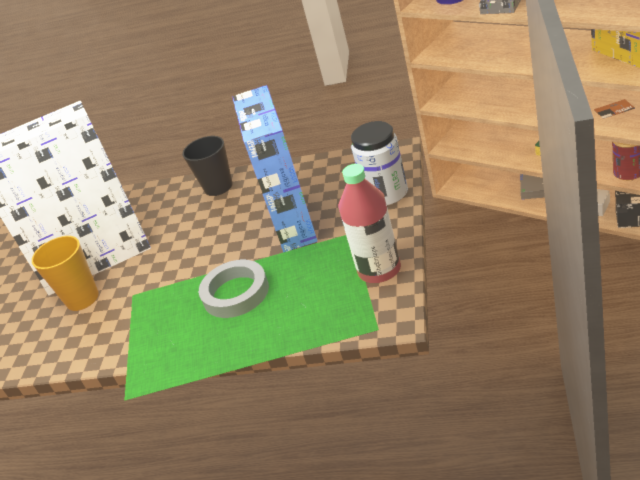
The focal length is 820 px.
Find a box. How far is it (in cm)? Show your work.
Position in the image: (274, 168)
Opposite edges: (248, 91), (299, 246)
Size in the image = √((299 − 248)² + (246 − 91)²) = 163 px
Real size ≈ 26.5 cm
Distance = focal length × real size ÷ size in the image = 820 × 26.5 ÷ 163 = 133.3 cm
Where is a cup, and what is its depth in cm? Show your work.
Position in the image: (68, 273)
Opposite edges: (50, 241), (83, 308)
Size in the image = √((83 − 50)² + (308 − 241)²) = 75 px
Real size ≈ 12.4 cm
Distance = focal length × real size ÷ size in the image = 820 × 12.4 ÷ 75 = 135.6 cm
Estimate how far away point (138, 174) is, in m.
3.067
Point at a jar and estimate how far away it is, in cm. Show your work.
Position in the image: (380, 159)
Opposite edges: (369, 122), (389, 204)
Size in the image = √((389 − 369)² + (204 − 122)²) = 84 px
Real size ≈ 14.1 cm
Distance = focal length × real size ÷ size in the image = 820 × 14.1 ÷ 84 = 137.6 cm
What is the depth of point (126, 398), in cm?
118.4
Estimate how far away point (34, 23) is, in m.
4.688
